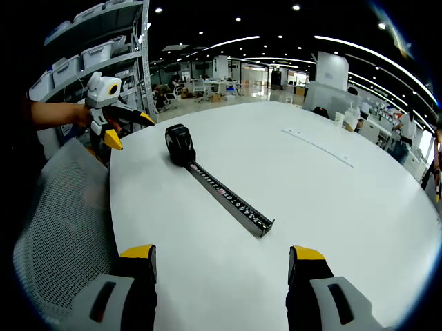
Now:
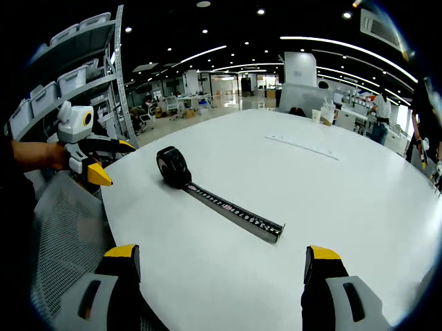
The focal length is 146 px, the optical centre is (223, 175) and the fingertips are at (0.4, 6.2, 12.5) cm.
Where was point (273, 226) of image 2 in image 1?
[262, 219]
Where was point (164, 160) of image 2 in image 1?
[171, 136]
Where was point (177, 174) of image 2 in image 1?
[181, 151]
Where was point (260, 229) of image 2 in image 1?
[248, 220]
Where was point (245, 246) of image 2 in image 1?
[229, 234]
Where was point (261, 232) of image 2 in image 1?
[248, 223]
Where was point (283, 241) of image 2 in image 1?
[270, 237]
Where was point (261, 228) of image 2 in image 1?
[249, 219]
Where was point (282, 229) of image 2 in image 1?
[270, 225]
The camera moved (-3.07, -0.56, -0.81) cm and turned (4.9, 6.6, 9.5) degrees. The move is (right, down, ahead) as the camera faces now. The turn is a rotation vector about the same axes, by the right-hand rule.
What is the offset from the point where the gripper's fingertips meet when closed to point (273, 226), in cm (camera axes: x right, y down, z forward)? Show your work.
Match in image 1: (262, 219)
Lens distortion: too large to triangulate
Depth ≈ 20.3 cm
Right of the camera ≈ 7.6 cm
Down from the camera ≈ 7.7 cm
Offset = (right, down, depth) - fingertips = (7.6, 7.7, 20.3) - (0.4, 6.2, 12.5) = (7.2, 1.5, 7.8) cm
Between the fingers? no
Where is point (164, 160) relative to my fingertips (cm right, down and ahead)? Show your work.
Match in image 1: (171, 136)
Lens distortion: small
Without the rotation = (171, 136) rotated by (-4.9, -6.6, -9.5) degrees = (147, 158)
Disparity in x = 147 - 164 = -17 px
Pixels from centre = 147 - 223 = -76 px
Depth = (focal length * move right - pixels from centre * move ahead) / disparity = (146 * (-3.07) - (-76) * (-0.81)) / (-17) = (-448.22 - 61.56) / (-17) = -509.78 / (-17) = 30.0 cm
Right of the camera ≈ -12.8 cm
Down from the camera ≈ -3.3 cm
Offset = (right, down, depth) - fingertips = (-12.8, -3.3, 30.0) - (0.4, 6.2, 12.5) = (-13.2, -9.5, 17.5) cm
Between the fingers? no
